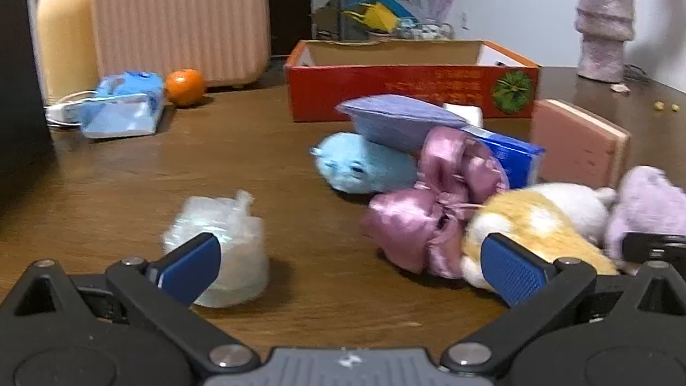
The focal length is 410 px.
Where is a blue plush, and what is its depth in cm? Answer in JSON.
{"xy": [358, 167], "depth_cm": 31.5}
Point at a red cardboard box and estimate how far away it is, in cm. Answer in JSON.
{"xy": [485, 75], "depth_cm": 49.3}
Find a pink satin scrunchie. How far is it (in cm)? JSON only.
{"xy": [419, 226], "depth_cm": 22.5}
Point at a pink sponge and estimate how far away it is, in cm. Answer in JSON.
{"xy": [652, 204], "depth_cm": 19.9}
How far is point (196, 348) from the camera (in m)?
0.060
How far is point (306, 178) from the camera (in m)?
0.372
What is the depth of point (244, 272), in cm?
21.2
